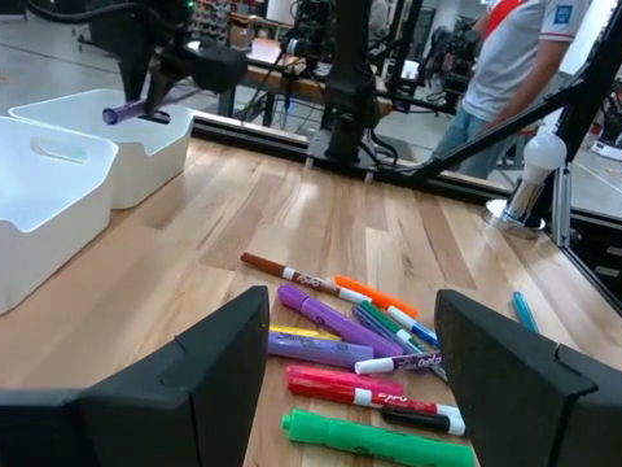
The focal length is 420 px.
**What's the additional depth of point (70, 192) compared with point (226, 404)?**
364 millimetres.

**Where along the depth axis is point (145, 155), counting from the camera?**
466 millimetres.

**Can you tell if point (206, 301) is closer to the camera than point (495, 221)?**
Yes.

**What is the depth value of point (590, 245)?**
751 millimetres.

